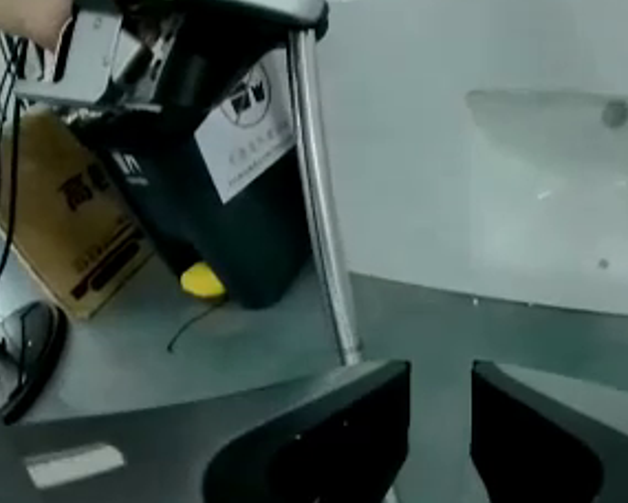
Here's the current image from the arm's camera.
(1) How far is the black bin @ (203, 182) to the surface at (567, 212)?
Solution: 547 mm.
